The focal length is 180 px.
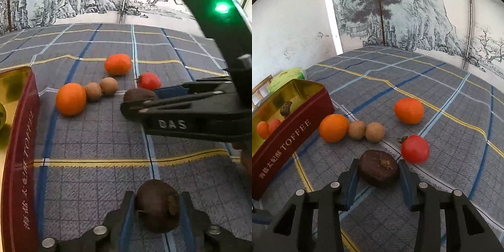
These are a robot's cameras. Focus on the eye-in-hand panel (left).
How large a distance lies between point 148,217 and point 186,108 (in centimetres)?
7.6

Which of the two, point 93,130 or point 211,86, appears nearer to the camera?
point 211,86

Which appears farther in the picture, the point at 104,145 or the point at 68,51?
the point at 68,51

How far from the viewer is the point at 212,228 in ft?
0.211

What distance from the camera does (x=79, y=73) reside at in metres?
0.268

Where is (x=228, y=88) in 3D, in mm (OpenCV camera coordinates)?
(78, -32, 119)

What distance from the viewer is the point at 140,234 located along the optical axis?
114 mm

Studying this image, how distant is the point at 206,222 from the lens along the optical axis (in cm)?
7.2

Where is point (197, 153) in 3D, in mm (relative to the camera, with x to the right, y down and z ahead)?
(72, 27, 166)

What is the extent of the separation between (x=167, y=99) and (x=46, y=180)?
0.124 m

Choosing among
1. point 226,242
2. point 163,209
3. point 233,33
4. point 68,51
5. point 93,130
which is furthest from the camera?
point 68,51

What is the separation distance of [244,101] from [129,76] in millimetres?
208

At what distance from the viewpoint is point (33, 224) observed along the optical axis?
0.346 ft

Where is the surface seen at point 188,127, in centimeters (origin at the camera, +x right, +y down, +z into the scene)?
(3.8, 0.0, 10.2)

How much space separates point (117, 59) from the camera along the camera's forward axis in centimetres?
24.8

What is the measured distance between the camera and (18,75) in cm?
18.6

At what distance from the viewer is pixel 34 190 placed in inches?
5.26

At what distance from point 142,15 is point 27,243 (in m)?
0.776

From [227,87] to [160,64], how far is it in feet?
0.688

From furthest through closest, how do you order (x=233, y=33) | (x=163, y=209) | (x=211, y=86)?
(x=211, y=86), (x=163, y=209), (x=233, y=33)

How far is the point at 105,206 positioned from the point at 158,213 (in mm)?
49

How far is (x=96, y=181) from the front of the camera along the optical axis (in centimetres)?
14.5

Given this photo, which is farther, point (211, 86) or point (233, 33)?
point (211, 86)
